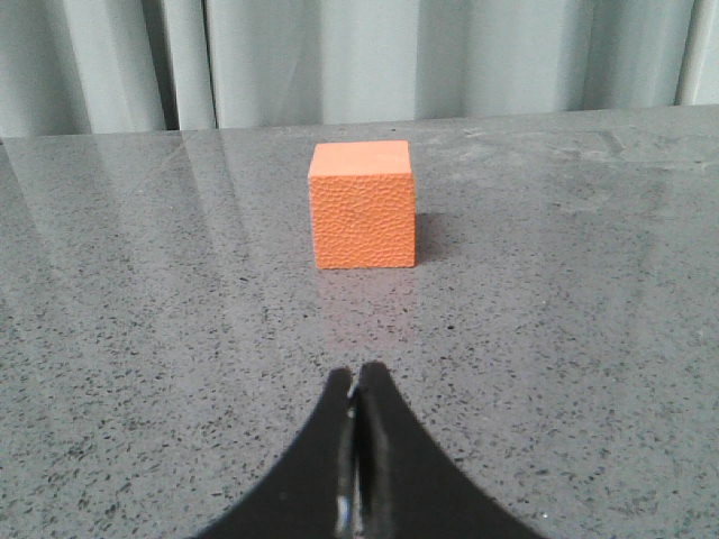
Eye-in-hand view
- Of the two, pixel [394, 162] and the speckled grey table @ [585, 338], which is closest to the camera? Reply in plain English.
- Between pixel [394, 162] and the speckled grey table @ [585, 338], the one that comes first in depth is the speckled grey table @ [585, 338].
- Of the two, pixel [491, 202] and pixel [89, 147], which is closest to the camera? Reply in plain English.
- Between pixel [491, 202] and pixel [89, 147], the one that comes first in depth is pixel [491, 202].
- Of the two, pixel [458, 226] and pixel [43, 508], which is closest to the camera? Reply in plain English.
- Between pixel [458, 226] and pixel [43, 508], the one that comes first in depth is pixel [43, 508].
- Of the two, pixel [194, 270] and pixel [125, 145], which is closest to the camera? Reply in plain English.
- Between pixel [194, 270] and pixel [125, 145], the one that comes first in depth is pixel [194, 270].
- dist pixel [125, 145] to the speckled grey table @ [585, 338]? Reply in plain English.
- As the crow flies, pixel [125, 145] to the speckled grey table @ [585, 338] is 514 millimetres.
